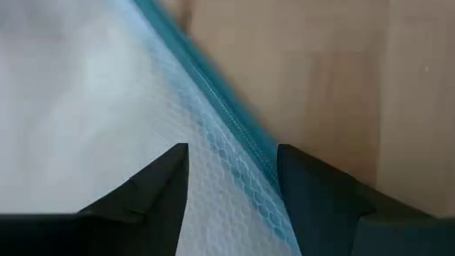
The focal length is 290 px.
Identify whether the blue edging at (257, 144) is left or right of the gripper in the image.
right
